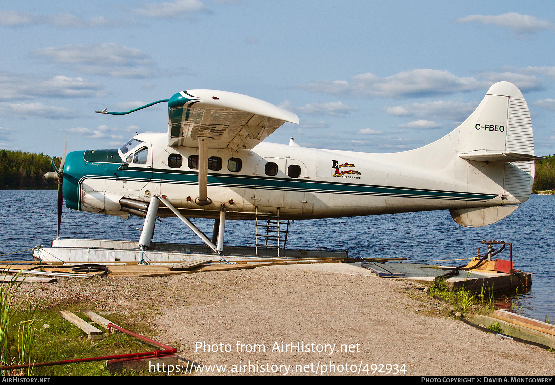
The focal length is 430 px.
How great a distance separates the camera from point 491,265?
461 inches

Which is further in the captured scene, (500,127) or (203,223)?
(203,223)

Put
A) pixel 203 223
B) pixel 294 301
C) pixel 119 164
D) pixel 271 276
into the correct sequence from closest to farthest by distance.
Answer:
pixel 294 301 → pixel 271 276 → pixel 119 164 → pixel 203 223

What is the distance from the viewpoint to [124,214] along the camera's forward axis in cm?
1109

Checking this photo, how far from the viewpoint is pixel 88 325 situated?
16.8 feet

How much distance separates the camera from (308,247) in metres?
20.3

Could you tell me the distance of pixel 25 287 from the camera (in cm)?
680

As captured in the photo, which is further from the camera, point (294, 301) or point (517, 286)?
point (517, 286)

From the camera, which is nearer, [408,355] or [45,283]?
[408,355]

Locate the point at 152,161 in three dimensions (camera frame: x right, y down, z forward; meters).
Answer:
(-3.19, -0.78, 10.84)

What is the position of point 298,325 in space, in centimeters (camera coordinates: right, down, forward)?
(28, 176, 562)

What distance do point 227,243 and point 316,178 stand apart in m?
10.1

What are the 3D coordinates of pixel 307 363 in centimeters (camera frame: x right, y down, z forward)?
(31, 176, 438)

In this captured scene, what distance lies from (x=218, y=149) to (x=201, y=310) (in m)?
5.52

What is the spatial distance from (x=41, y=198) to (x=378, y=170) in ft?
210

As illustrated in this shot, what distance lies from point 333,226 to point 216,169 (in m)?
23.2

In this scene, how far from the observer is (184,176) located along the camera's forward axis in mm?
10922

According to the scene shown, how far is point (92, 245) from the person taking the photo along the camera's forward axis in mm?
11055

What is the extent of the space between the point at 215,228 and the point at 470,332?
834cm

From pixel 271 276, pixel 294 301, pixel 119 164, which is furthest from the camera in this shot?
pixel 119 164

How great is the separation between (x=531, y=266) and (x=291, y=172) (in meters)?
11.1

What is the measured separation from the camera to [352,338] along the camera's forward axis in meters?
5.16

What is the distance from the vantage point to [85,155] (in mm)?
10859
